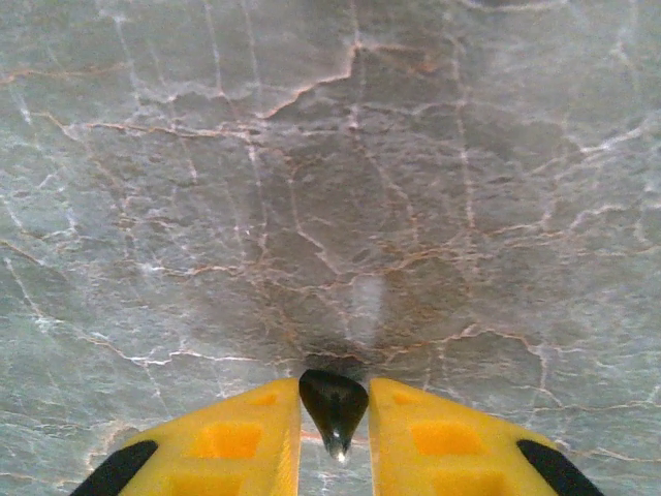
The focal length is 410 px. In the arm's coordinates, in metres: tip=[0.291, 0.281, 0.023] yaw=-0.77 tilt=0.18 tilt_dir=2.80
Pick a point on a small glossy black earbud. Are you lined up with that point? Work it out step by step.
Small glossy black earbud: pixel (333, 408)
Spot straight below the gripper: (336, 396)
Error right in the picture: about 0.000 m
Error up in the picture: about 0.003 m
Picture right, in the arm's axes = (cos(yaw), sin(yaw)) = (cos(-0.77), sin(-0.77)) = (0.718, -0.696)
Picture up, in the arm's axes = (-sin(yaw), cos(yaw)) = (0.696, 0.718)
Move = error right * picture right + error up * picture up = 0.000 * (0.718, -0.696) + 0.003 * (0.696, 0.718) = (0.002, 0.002) m
Target = tip + move = (0.291, 0.281) + (0.002, 0.002) = (0.293, 0.283) m
Length of the move = sqrt(0.002^2 + 0.002^2) = 0.003 m
Lined up (within 0.02 m)? 0.003 < 0.02, so yes
